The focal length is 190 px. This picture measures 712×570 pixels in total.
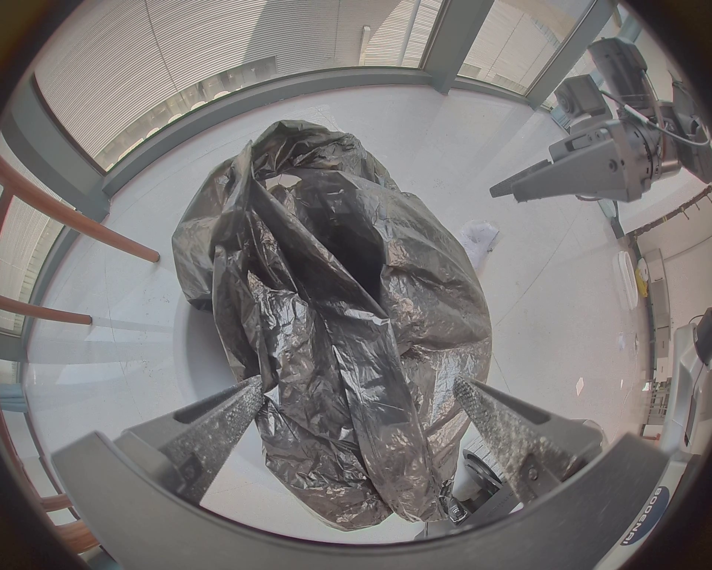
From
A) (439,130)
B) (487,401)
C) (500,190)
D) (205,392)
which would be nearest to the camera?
(487,401)

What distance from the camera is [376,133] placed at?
18.38 inches

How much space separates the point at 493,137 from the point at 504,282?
2.242 ft

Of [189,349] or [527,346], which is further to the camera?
[527,346]

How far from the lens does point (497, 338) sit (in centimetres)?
38.2

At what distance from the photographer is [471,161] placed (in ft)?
1.660

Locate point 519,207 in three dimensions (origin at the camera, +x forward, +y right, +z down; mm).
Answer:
(495, 553, -265)

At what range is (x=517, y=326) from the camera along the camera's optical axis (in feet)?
1.303

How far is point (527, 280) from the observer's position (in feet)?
1.424

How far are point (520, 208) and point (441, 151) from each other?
32.7 cm

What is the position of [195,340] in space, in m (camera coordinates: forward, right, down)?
(0.299, -0.308, 0.105)

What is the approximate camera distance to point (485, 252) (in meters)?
0.359

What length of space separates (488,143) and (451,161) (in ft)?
1.064

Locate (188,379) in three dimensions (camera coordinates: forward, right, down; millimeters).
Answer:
(280, -326, 183)

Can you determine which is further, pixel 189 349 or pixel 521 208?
pixel 521 208

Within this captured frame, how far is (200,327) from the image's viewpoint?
0.306m

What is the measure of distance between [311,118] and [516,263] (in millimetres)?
725

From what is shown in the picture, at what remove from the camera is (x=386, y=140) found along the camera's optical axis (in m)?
0.466

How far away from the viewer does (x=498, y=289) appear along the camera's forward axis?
0.411 metres

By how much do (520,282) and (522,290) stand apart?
2.2 centimetres

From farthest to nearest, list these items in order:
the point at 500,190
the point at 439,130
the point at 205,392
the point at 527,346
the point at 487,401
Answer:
the point at 439,130 > the point at 527,346 > the point at 205,392 > the point at 500,190 > the point at 487,401

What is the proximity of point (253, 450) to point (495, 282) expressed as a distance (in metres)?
0.646

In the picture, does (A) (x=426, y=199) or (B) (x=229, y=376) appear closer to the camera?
(B) (x=229, y=376)
